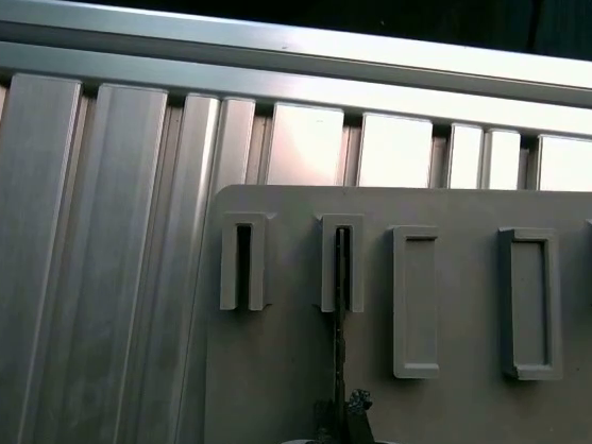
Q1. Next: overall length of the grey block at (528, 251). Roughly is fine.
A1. It's 0.06m long.

